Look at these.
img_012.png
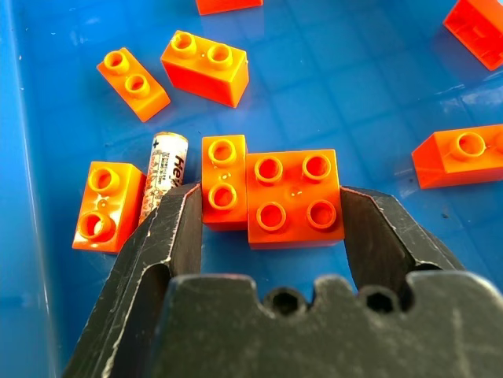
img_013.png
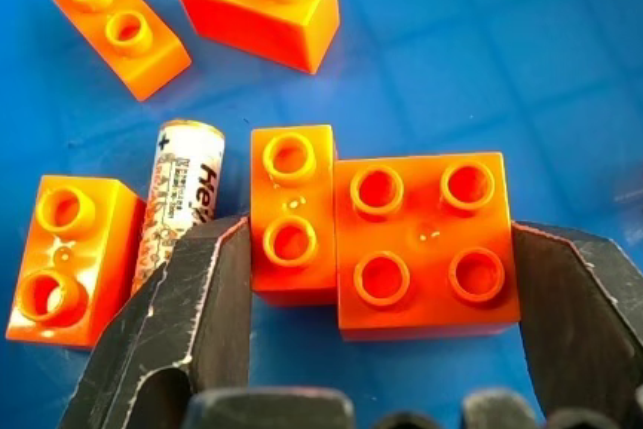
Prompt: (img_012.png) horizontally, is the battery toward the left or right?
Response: Left.

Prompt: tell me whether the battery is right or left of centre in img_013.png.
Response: Left.

